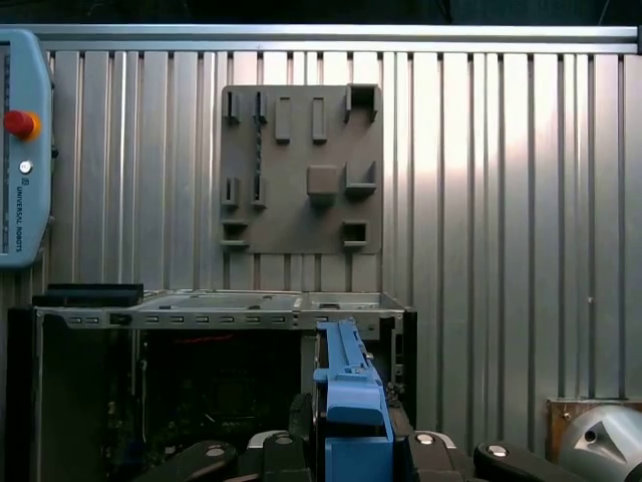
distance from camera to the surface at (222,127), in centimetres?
51.1 cm
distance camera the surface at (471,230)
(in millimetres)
516 mm
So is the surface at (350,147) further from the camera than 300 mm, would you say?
Yep
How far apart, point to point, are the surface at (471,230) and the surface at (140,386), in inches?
17.3 in
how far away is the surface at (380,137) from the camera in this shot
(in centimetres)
51.3 cm
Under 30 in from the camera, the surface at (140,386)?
Yep
